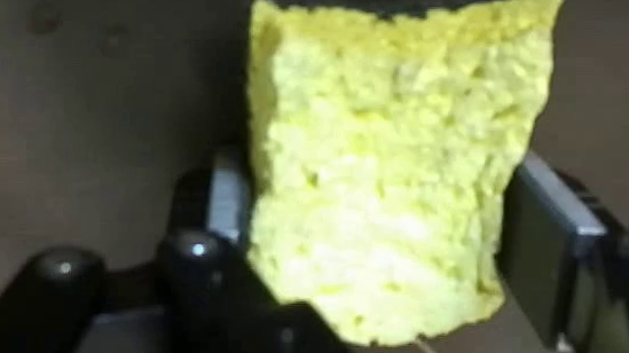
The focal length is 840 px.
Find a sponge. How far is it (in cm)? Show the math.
Position in the image: (395, 99)
Endpoints: (404, 16), (406, 341)
Span in the image = sqrt((406 - 404)**2 + (341 - 16)**2) = 325 px
Physical span ~ 5.8 cm
Depth = focal length * physical span / span in the image = 840 * 5.8 / 325 = 15.0 cm
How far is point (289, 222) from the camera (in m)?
0.14
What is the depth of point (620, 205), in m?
0.18
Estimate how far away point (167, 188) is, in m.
0.17
